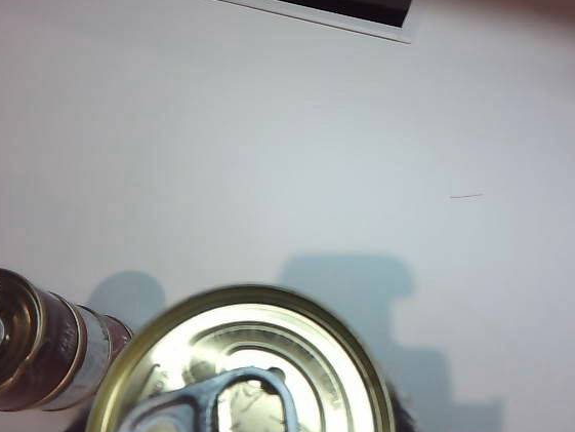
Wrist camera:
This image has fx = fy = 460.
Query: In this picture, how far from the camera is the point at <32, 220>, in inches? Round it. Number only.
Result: 14
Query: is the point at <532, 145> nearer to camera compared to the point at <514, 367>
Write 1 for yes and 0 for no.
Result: 0
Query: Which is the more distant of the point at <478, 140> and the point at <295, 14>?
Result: point at <295, 14>
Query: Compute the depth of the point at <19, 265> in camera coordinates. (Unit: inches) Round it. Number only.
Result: 14
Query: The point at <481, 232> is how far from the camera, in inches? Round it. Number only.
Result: 13
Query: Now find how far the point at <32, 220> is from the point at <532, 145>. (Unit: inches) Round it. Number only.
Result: 15
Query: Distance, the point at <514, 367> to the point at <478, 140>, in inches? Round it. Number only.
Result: 6
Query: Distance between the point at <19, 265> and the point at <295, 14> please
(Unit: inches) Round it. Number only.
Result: 12
